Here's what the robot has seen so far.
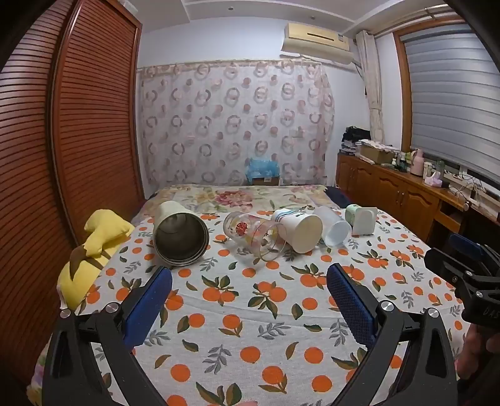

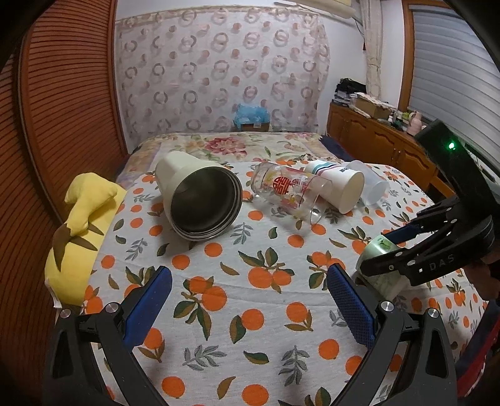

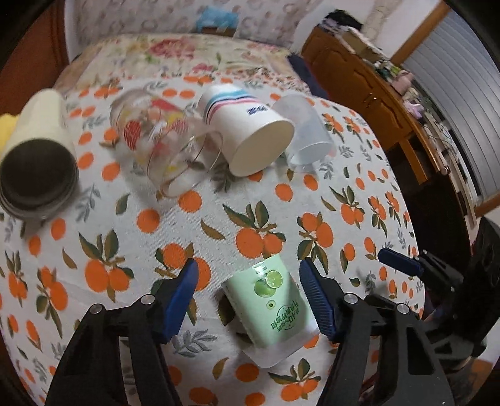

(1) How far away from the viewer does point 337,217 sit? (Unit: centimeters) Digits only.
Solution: 21.5
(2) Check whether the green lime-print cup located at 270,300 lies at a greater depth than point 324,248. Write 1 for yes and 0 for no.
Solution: 0
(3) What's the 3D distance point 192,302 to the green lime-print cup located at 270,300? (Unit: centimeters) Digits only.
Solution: 6.7
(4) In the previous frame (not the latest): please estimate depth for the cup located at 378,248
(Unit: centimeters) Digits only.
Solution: 16.5
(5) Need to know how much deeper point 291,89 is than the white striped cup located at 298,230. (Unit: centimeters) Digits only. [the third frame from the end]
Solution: 155.3
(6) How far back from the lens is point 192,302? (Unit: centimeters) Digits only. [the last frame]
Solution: 13.7
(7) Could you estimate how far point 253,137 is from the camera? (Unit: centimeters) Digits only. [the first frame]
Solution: 208.4
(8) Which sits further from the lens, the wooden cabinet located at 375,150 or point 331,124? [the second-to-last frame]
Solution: point 331,124
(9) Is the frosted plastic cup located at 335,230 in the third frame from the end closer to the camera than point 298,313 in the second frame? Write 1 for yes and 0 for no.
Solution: 0
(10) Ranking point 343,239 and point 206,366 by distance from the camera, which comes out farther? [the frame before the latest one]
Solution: point 343,239
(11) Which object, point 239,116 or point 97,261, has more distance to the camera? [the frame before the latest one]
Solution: point 239,116
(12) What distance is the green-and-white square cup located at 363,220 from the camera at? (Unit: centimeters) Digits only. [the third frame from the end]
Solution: 36.8
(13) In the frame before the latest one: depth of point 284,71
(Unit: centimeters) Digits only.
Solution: 164.9
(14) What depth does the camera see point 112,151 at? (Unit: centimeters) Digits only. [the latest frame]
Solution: 15.6
